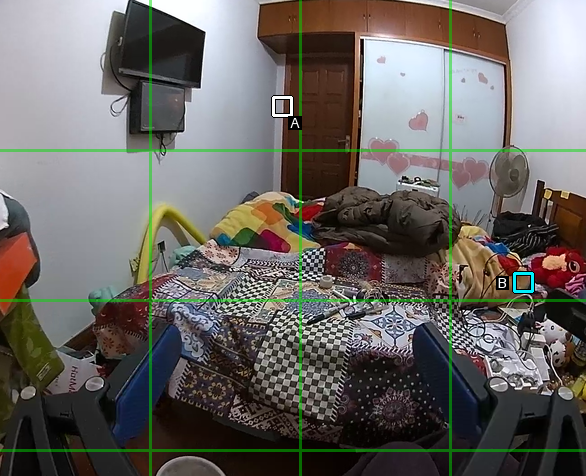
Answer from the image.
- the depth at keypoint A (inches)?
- approx. 121.7 inches
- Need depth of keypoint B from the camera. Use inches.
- approx. 31.3 inches
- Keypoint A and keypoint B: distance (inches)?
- approx. 120.6 inches
